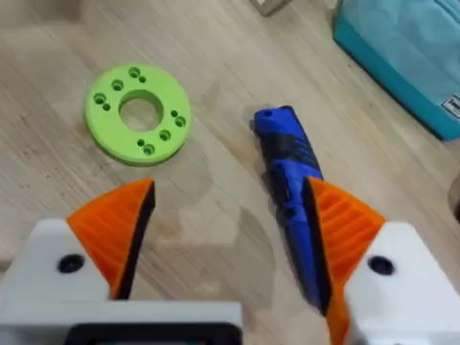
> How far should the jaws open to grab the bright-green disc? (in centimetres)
That'd be about 8.6 cm.
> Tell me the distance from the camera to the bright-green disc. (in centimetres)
Roughly 29.9 cm.
